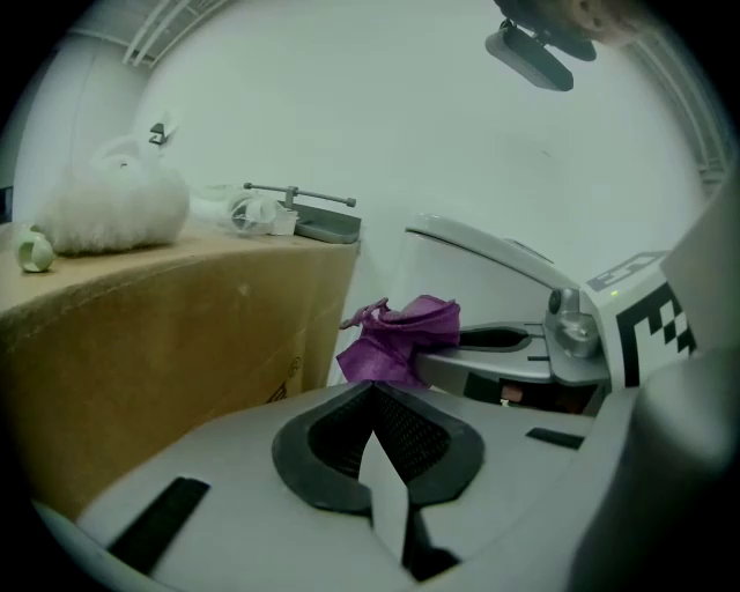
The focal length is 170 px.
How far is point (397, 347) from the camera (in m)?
0.13
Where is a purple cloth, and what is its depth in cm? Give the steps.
Location: (382, 354)
Endpoints: (361, 336), (458, 343)
Size in the image = √((458 - 361)² + (343 - 336)²) = 97 px
Physical size ≈ 7.5 cm
Depth = focal length × physical size / size in the image = 170 × 7.5 / 97 = 13.1 cm
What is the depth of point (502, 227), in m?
0.34
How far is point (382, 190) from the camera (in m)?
0.37
